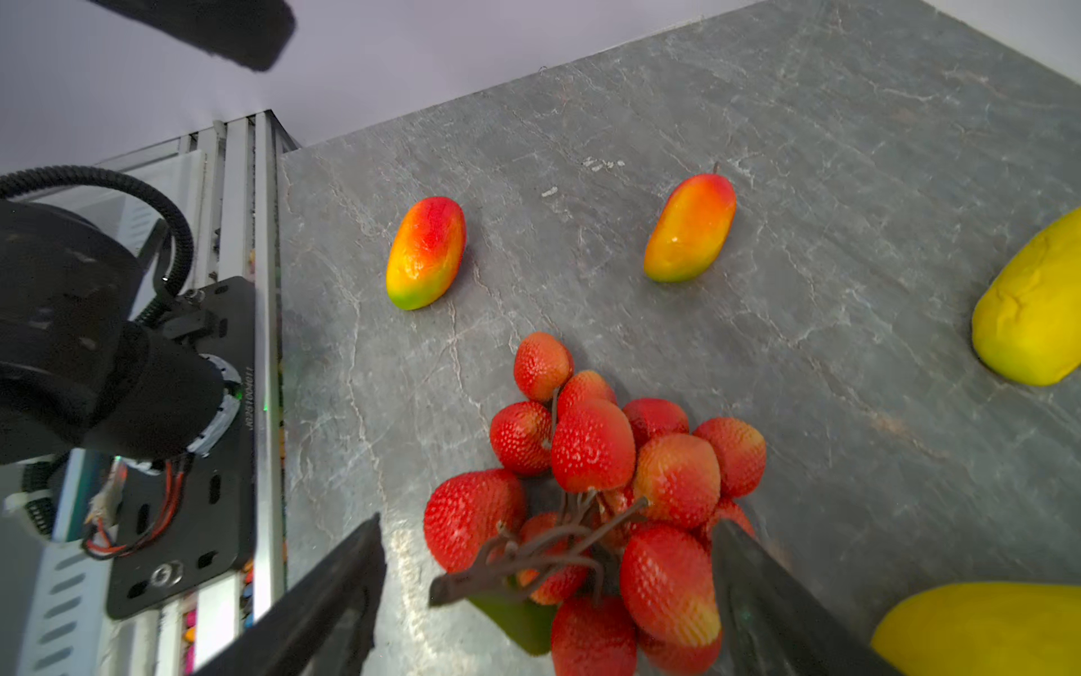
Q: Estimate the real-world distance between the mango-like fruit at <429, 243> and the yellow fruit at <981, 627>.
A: 31.2 centimetres
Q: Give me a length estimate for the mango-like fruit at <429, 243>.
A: 7.9 centimetres
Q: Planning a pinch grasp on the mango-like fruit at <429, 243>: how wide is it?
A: 4.6 centimetres
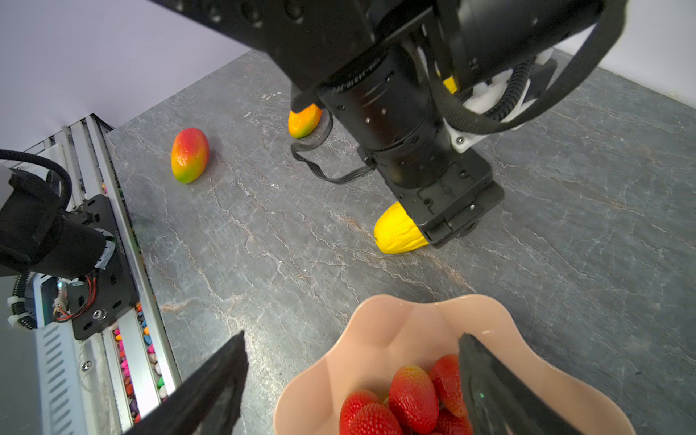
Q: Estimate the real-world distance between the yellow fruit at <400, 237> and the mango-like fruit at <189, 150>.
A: 32.7 centimetres
